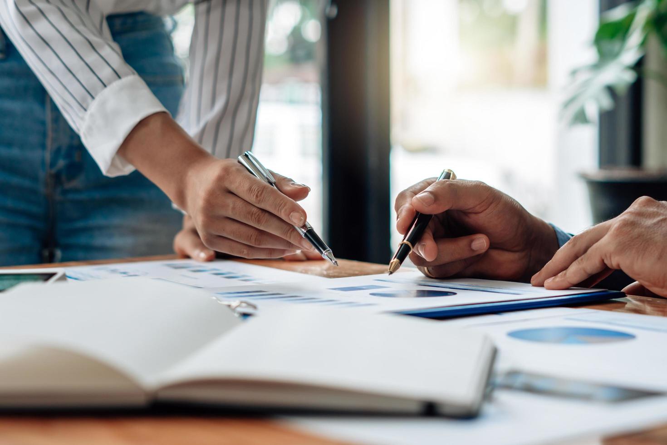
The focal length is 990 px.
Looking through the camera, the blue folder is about 71.1 cm away.
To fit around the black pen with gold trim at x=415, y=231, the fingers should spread 1.2 cm.
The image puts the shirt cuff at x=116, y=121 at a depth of 91.1 cm.
